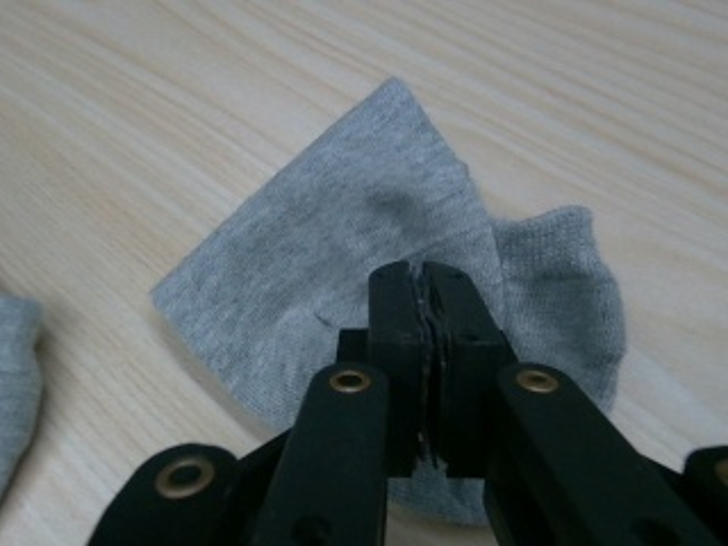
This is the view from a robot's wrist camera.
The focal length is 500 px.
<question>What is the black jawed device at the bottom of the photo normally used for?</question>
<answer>It is normally used for grasping and moving objects.</answer>
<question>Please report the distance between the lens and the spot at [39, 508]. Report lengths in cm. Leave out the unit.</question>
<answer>10.3</answer>
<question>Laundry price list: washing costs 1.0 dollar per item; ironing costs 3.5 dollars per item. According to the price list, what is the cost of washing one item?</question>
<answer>1.0 dollar</answer>
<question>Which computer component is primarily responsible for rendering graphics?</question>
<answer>The graphics processing unit (GPU)</answer>
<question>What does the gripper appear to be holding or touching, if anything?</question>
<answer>The closed gripper appears to be positioned at or touching a piece of grey fabric, although a firm grasp cannot be confirmed.</answer>
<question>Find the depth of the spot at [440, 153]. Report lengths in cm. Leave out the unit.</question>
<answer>11.4</answer>
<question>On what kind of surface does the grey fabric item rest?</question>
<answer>The grey fabric item rests on a light surface with a wood-grain pattern.</answer>
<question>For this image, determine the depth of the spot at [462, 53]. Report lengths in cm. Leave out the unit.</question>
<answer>16.2</answer>
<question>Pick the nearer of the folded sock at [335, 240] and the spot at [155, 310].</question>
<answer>folded sock at [335, 240]</answer>
